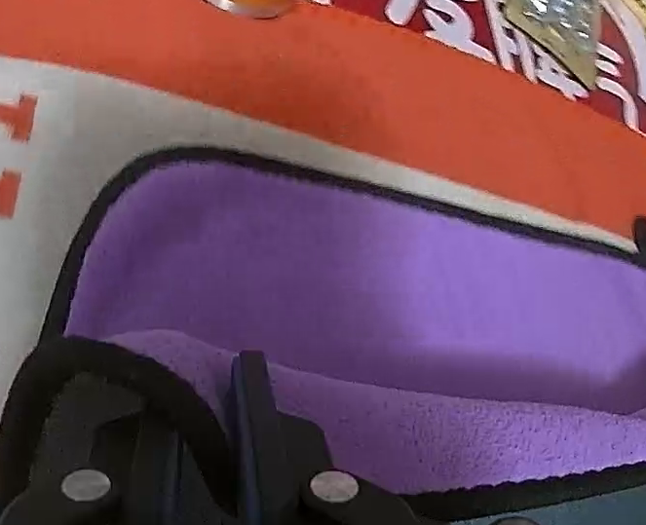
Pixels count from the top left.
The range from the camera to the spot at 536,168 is 11 in.
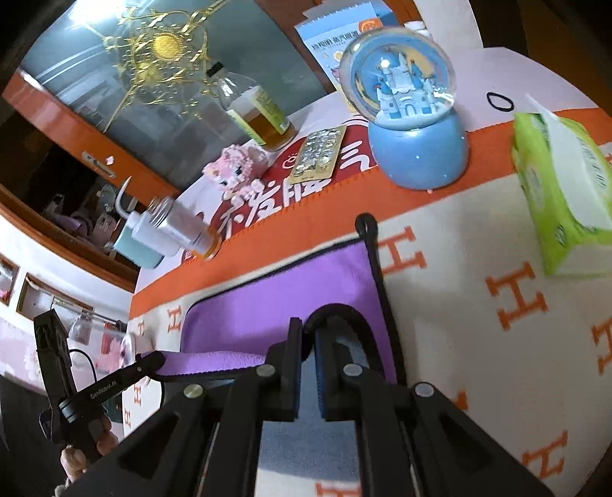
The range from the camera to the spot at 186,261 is 16 in.
